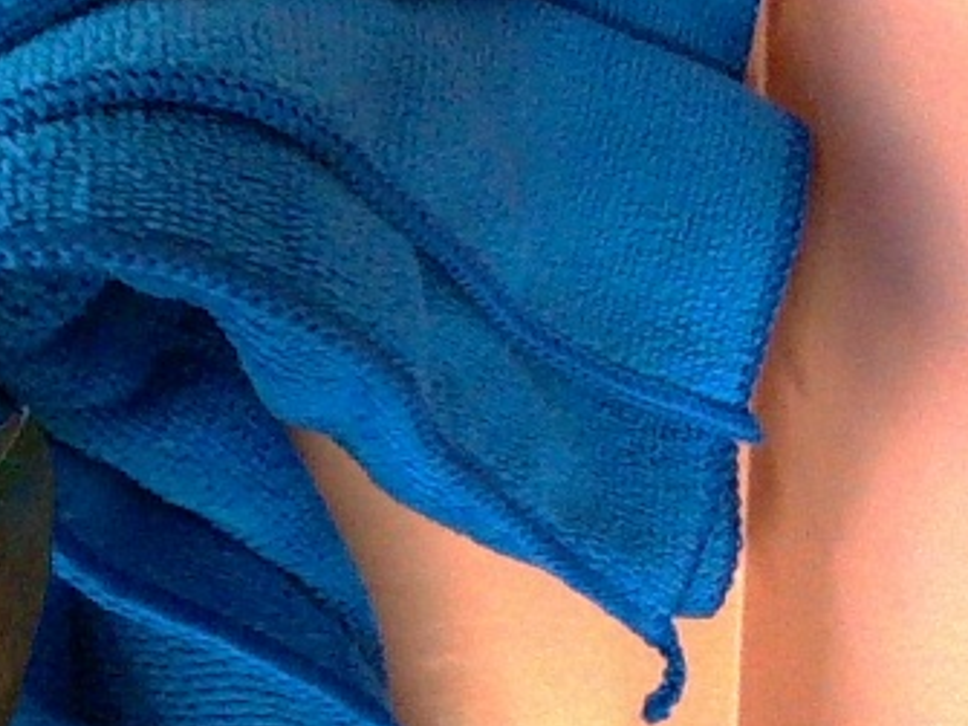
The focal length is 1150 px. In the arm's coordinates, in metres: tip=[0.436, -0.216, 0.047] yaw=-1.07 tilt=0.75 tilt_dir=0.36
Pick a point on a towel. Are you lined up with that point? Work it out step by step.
Towel: at (330, 111)
Going straight down, the gripper lands at: (392, 449)
Gap right in the image: about -0.013 m
Gap up in the image: about 0.048 m
Image right, in the arm's axes = (cos(yaw), sin(yaw)) = (cos(-1.07), sin(-1.07)) = (0.480, -0.877)
Image up, in the arm's axes = (-sin(yaw), cos(yaw)) = (0.877, 0.480)
Move = gap right * image right + gap up * image up = -0.013 * (0.480, -0.877) + 0.048 * (0.877, 0.480) = (0.036, 0.034) m
New position = tip + move = (0.436, -0.216) + (0.036, 0.034) = (0.472, -0.182) m
Distance to move = sqrt(0.036^2 + 0.034^2) = 0.050 m
Lined up (within 0.02 m)? 0.050 >= 0.02, so no
